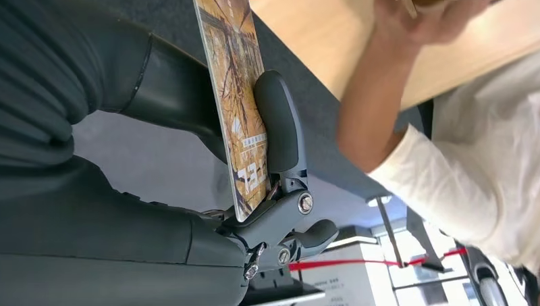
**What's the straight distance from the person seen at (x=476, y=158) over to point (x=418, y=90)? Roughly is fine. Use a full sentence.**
The person seen at (x=476, y=158) and point (x=418, y=90) are 7 inches apart.

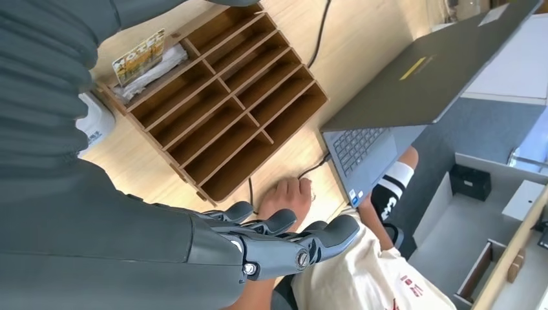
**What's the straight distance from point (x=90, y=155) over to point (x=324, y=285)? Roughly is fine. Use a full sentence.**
Point (x=90, y=155) and point (x=324, y=285) are 26 inches apart.

